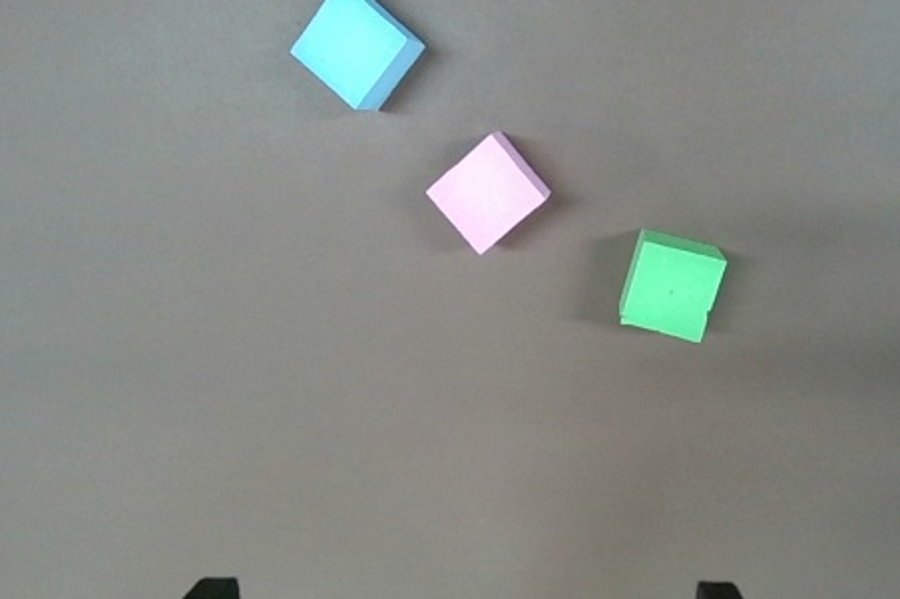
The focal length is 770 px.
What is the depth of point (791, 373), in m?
0.61
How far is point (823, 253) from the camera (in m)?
0.59
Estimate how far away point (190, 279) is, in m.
0.64
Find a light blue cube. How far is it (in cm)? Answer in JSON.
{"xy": [353, 46], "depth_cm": 52.0}
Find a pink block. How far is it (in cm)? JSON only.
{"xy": [490, 192], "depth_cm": 53.9}
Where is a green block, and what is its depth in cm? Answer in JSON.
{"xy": [675, 271], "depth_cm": 54.0}
